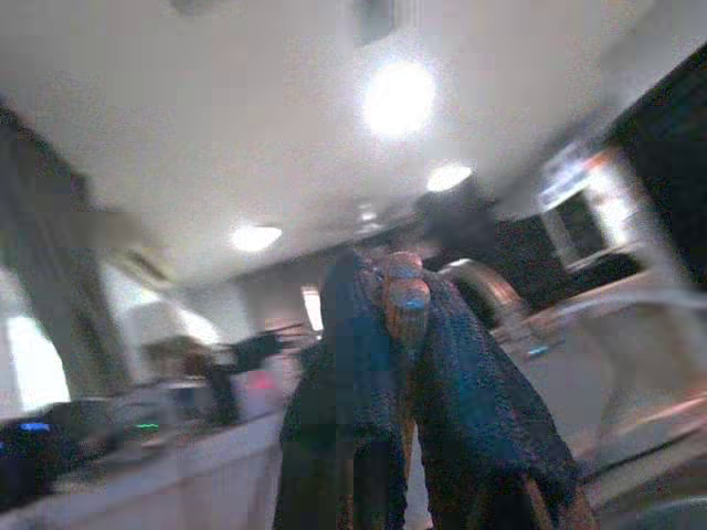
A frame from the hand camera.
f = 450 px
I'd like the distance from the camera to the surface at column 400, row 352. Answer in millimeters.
73 mm
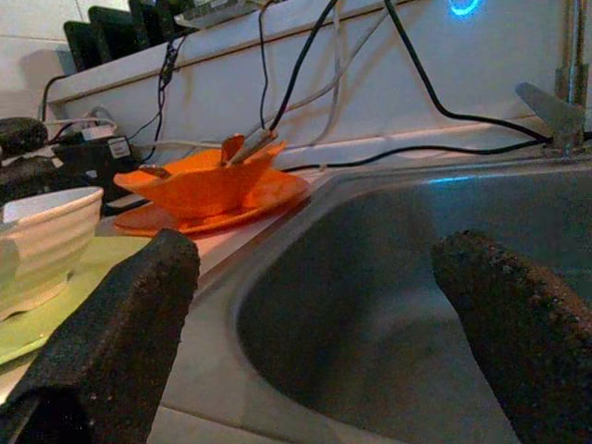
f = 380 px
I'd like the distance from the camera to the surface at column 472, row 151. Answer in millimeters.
445 mm
